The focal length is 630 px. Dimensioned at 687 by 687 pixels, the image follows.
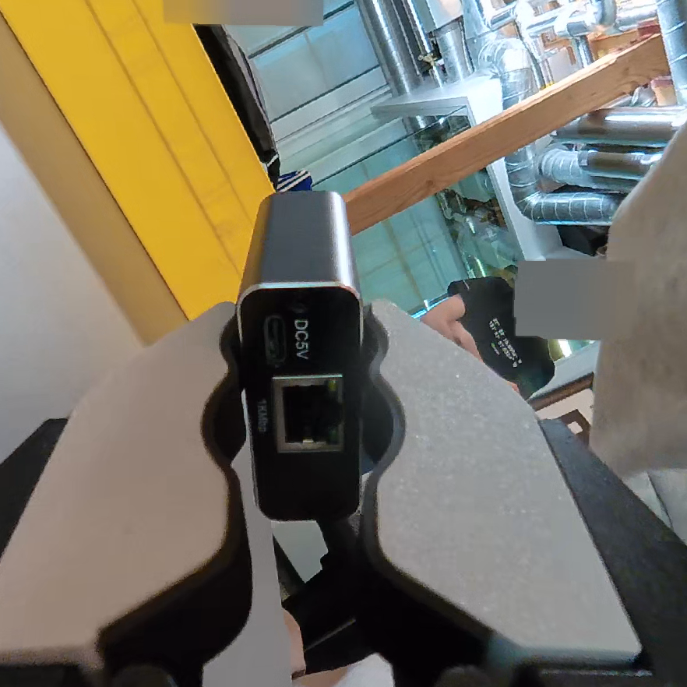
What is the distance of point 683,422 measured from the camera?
171 mm

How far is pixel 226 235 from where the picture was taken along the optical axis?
1.460 feet

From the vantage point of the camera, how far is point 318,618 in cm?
49.6

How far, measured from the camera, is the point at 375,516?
0.077 meters

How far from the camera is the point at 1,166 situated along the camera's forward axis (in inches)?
10.12

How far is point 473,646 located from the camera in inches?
2.56

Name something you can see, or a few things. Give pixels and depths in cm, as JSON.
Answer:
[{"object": "switch", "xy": [298, 379], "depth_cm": 11.4}]

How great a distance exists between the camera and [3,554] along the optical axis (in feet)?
0.231

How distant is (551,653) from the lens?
0.064 meters
